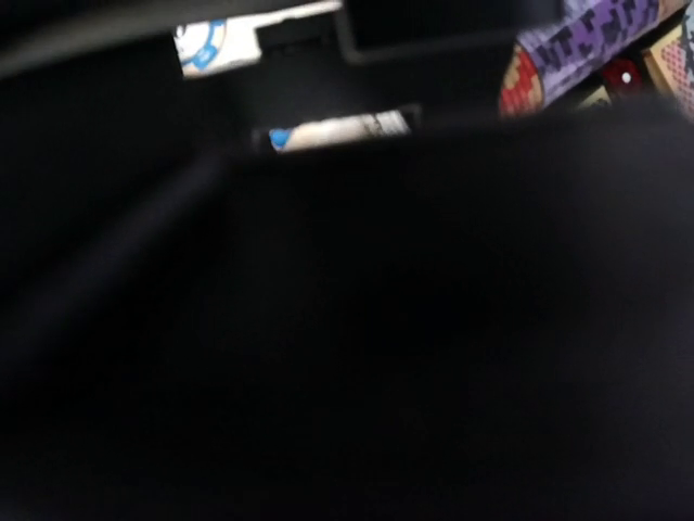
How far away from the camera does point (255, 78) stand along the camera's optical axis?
3.96 inches

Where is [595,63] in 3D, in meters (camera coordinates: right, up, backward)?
(0.097, 0.075, -0.193)

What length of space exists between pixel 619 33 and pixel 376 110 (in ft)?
0.480

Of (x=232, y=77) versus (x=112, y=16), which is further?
(x=232, y=77)

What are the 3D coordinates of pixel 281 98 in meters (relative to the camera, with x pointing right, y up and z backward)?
(-0.011, 0.031, -0.102)

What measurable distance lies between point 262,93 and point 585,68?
0.473ft

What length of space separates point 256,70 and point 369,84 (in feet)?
0.070

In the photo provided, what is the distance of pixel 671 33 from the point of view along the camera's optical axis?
20.8cm

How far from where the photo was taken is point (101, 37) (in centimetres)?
5.1

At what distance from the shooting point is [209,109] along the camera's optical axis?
0.104 meters

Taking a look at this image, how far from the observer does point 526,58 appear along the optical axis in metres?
0.179

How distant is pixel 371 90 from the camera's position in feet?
0.321

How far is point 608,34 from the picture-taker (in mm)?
187

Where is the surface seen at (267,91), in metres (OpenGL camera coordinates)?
(-0.014, 0.032, -0.102)

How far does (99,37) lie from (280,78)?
52 mm

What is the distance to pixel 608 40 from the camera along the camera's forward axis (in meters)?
0.188

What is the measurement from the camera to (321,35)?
0.308 feet

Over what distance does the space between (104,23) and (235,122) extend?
0.055 meters
